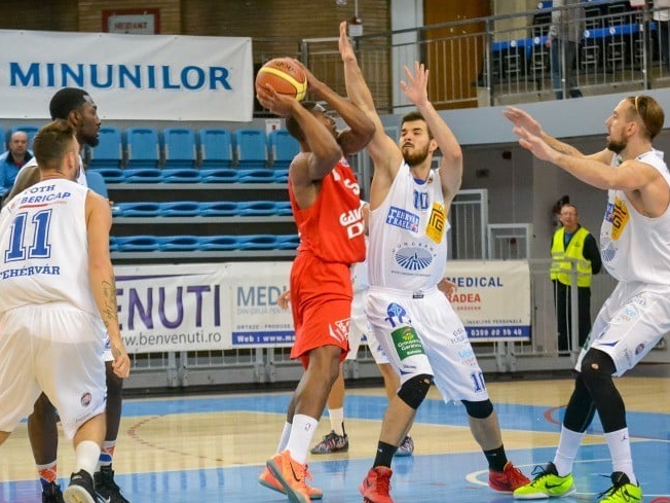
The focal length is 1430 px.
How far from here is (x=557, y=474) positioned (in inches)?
331

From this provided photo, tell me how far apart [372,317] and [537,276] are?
35.4 ft

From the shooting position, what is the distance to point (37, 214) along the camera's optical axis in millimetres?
7066

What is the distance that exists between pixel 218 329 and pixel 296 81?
9590 millimetres

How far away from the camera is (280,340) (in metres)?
17.4

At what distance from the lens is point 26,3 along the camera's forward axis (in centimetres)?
2579

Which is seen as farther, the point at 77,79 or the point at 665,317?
the point at 77,79

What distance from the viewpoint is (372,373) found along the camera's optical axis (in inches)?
725

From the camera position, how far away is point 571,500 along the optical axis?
8.34 metres

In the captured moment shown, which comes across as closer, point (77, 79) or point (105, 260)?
point (105, 260)

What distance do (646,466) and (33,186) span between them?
4793mm

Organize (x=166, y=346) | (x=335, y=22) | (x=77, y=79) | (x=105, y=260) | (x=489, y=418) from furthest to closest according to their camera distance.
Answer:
(x=335, y=22) > (x=77, y=79) > (x=166, y=346) > (x=489, y=418) > (x=105, y=260)

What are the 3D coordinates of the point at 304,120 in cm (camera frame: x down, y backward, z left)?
(-70, -772, 16)

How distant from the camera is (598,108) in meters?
20.0

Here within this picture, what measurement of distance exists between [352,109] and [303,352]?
1.41 metres

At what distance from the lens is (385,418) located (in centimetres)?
838

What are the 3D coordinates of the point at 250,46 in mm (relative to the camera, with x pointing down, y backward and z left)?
(-3122, -21846, 1294)

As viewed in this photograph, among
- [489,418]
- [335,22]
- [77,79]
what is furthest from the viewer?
[335,22]

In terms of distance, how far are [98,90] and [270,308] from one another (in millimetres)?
5732

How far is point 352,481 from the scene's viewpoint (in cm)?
937

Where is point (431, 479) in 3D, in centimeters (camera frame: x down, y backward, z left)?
(149, -934, -63)

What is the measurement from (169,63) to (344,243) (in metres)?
13.9

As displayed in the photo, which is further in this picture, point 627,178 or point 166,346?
point 166,346
